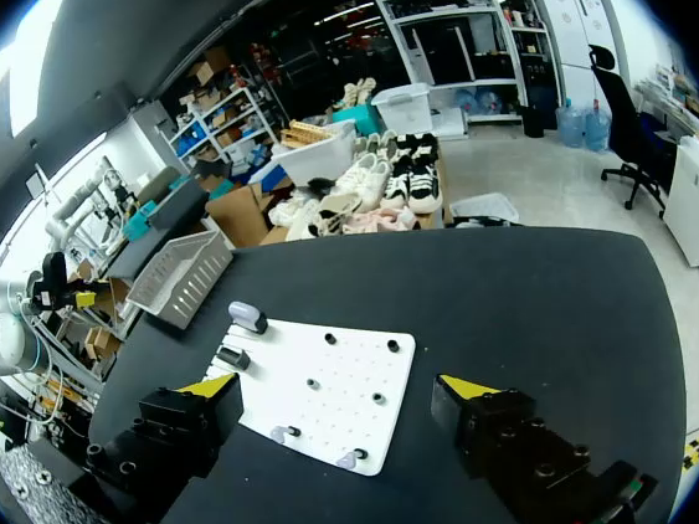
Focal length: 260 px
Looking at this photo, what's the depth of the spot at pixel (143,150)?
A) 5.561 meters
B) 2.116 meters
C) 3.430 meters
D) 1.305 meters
C
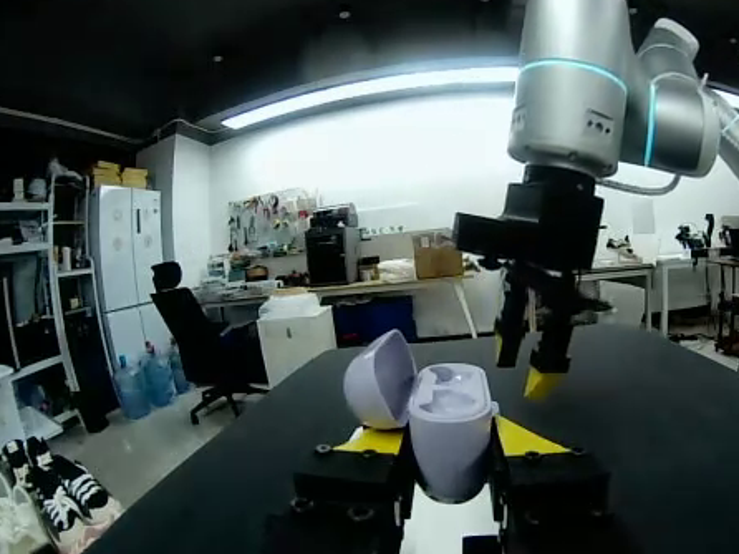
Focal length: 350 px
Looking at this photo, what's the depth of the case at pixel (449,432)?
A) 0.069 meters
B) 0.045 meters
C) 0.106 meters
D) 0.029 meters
C
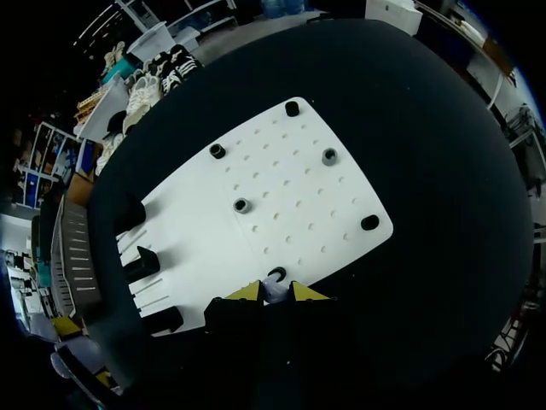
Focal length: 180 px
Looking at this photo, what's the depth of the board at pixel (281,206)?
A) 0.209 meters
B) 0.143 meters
B
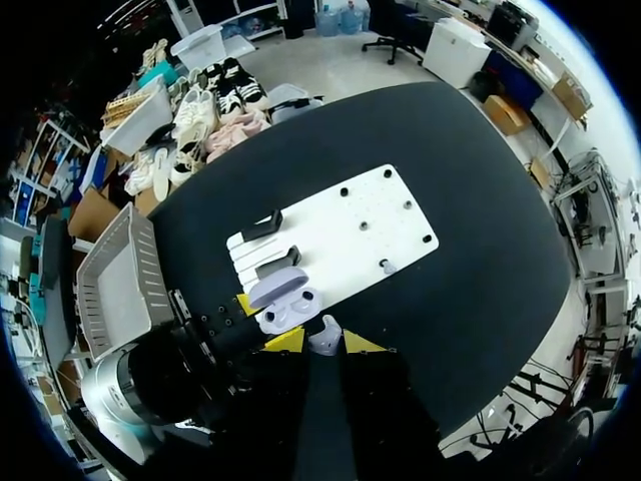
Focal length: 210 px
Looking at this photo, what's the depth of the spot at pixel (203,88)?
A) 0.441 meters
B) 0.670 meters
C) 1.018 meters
B
